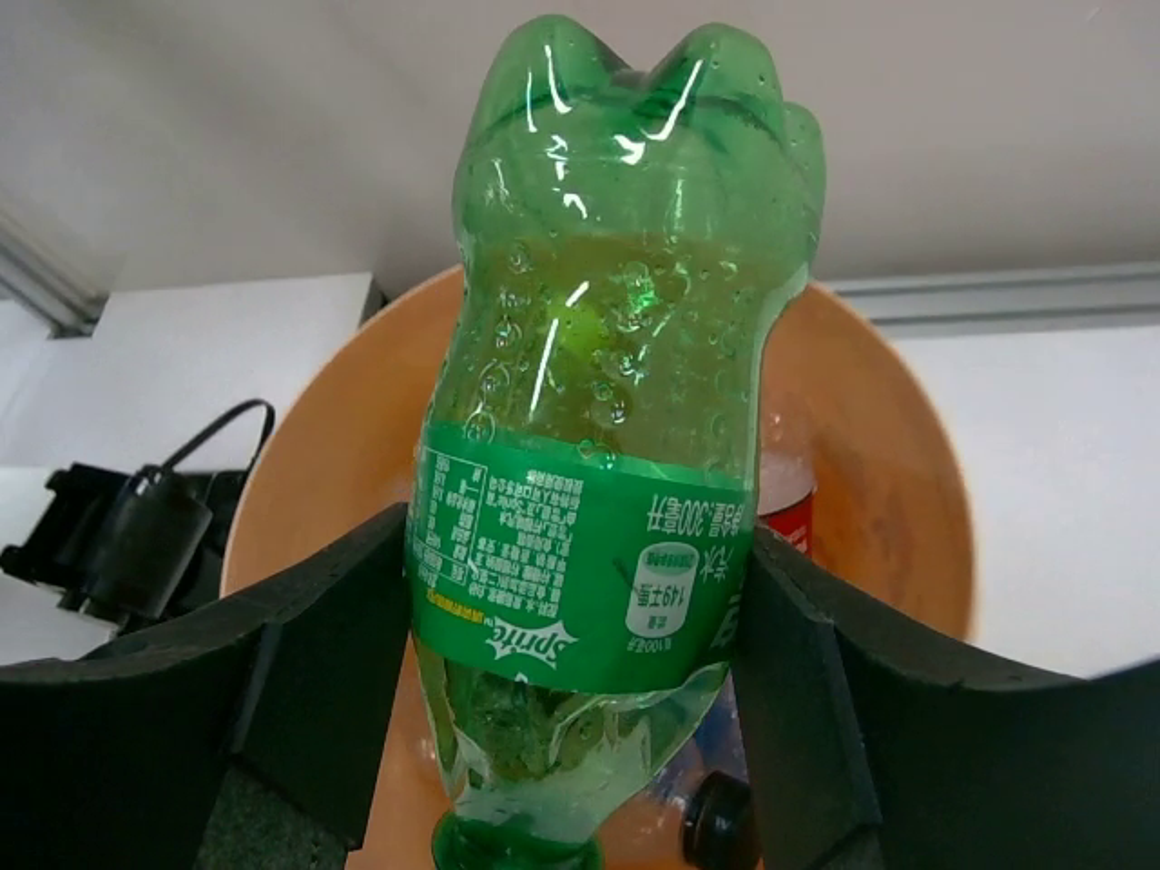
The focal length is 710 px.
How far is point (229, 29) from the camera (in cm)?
43.6
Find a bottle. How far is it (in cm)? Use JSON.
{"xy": [608, 454], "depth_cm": 10.9}
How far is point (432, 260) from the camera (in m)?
0.605
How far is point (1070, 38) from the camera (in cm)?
41.2
